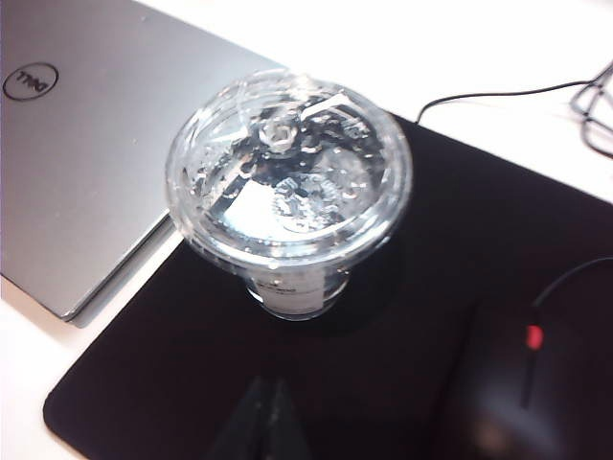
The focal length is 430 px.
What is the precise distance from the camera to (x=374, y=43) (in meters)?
0.372

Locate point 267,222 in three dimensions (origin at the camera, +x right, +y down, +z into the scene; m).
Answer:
(-0.016, -0.002, 0.157)

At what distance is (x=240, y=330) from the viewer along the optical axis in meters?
0.248

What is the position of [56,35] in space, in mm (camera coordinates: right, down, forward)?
(-205, -155, 350)

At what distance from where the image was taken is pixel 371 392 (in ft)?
0.756

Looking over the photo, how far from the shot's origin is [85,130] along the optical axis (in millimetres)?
300

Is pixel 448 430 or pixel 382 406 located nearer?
pixel 448 430

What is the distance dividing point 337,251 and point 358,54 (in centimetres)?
26.5

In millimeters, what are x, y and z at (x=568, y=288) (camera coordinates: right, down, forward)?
(151, 35, 257)

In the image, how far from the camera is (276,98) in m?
0.181

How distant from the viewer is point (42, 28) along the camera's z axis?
355mm

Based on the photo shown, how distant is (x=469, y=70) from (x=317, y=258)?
277 mm

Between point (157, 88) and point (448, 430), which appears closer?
point (448, 430)

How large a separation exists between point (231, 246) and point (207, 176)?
32 millimetres

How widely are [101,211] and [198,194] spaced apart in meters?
0.136

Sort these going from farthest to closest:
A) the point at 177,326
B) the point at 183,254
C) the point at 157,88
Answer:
the point at 157,88 → the point at 183,254 → the point at 177,326

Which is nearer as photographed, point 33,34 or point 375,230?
point 375,230

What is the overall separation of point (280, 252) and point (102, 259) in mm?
149

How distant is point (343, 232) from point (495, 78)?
0.268 meters

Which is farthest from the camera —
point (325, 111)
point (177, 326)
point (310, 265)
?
point (177, 326)

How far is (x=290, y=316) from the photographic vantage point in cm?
24.0

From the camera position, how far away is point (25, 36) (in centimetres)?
35.0

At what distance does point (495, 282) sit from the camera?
26.0 centimetres
